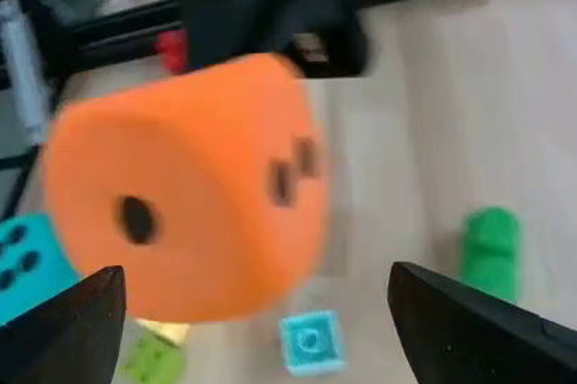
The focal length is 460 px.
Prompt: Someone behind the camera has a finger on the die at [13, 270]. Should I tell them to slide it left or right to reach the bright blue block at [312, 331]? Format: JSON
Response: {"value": "right"}

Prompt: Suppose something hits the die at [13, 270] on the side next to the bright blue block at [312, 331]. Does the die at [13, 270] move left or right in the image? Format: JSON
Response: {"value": "left"}

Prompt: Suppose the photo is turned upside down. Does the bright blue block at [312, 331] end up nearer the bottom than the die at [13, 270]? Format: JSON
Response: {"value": "no"}

